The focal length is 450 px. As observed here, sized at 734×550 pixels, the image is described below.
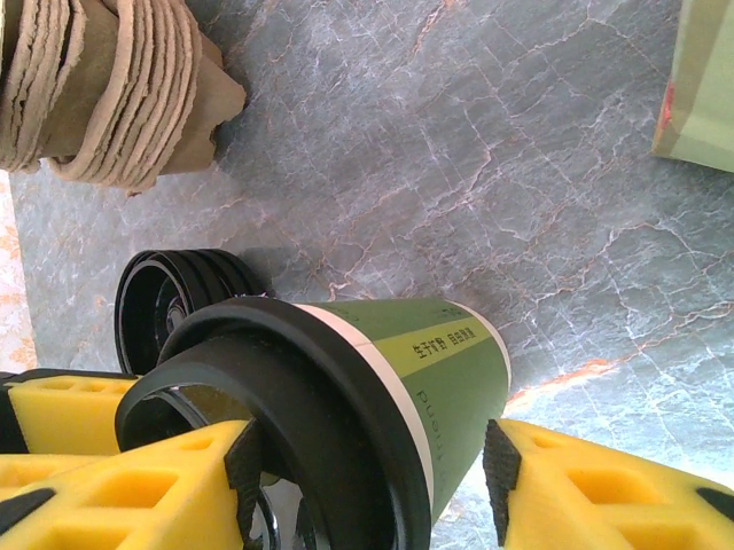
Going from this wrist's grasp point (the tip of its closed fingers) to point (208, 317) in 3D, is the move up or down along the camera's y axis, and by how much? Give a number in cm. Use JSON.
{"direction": "up", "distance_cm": 2.3}

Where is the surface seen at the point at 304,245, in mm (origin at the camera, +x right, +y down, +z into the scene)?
(-38, -14, 251)

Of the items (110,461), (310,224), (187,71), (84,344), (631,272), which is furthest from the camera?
(84,344)

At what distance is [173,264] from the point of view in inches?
8.94

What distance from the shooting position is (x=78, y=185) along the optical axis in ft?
1.34

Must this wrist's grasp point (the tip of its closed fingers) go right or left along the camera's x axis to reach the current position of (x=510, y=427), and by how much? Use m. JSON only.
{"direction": "right", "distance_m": 0.026}

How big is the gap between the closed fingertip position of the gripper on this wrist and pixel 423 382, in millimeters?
23

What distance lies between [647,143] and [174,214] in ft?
0.95

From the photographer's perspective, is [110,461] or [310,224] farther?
[310,224]

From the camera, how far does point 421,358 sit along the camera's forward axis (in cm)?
11.9

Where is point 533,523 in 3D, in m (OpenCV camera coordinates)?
(0.025, 0.039, 0.068)

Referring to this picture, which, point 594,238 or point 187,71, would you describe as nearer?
point 594,238

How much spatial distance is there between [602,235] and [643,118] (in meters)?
0.04

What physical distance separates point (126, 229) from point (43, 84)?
0.20 m

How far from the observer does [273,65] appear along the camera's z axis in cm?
25.5

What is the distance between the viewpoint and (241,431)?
0.08m

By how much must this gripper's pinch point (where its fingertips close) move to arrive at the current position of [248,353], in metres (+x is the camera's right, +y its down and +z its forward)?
(-0.028, -0.017, 0.005)

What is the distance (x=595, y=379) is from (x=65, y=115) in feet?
0.81

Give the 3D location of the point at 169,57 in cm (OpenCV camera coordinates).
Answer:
(-9.2, -9.7, 20.2)

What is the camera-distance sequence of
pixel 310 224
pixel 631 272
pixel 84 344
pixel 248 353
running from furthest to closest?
pixel 84 344 > pixel 310 224 > pixel 631 272 > pixel 248 353

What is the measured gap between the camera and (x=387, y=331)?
117 mm

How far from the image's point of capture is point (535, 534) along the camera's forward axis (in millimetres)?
68

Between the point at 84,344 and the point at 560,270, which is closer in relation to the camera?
the point at 560,270

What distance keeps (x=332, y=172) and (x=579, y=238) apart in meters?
0.13

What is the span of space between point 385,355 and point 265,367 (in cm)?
2.8

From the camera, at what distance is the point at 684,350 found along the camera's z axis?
6.03 inches

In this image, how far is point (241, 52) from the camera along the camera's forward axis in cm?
27.0
